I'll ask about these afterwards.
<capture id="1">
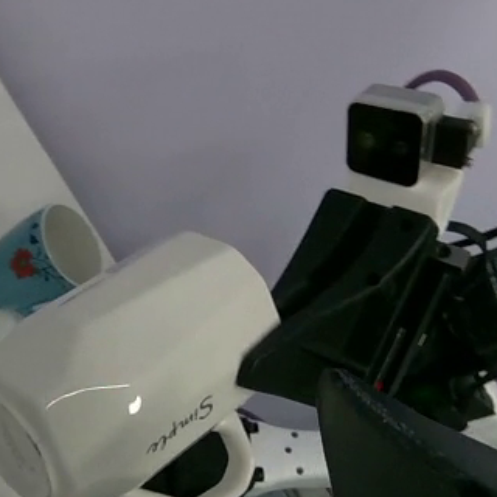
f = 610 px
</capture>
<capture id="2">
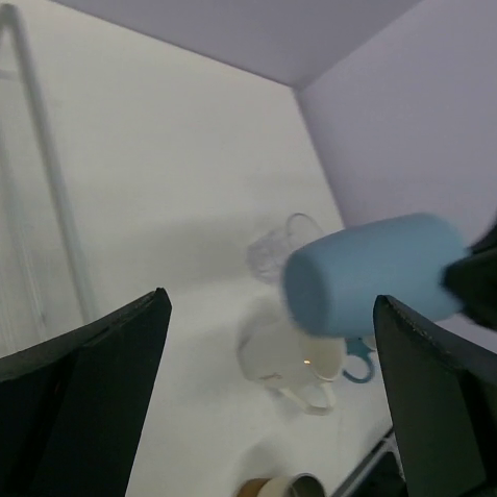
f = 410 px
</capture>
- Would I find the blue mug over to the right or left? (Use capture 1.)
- left
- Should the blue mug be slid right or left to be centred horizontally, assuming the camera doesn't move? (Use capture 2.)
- left
